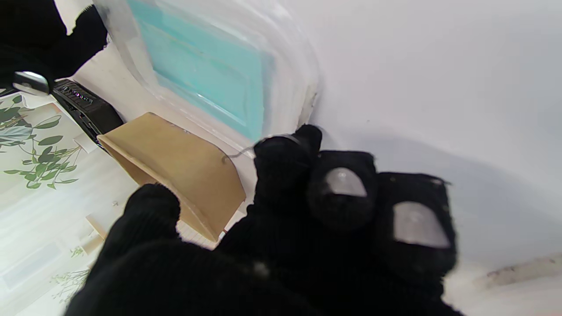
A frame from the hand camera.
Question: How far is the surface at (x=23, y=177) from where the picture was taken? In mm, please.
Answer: Roughly 652 mm

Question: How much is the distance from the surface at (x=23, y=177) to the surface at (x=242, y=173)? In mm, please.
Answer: Roughly 795 mm

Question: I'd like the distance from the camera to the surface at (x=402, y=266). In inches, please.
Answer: Roughly 2.4 in

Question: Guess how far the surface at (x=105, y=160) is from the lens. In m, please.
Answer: Roughly 0.709 m

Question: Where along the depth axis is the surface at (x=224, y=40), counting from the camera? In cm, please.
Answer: Roughly 13.0 cm

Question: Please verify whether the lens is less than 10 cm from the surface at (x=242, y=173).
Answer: Nope

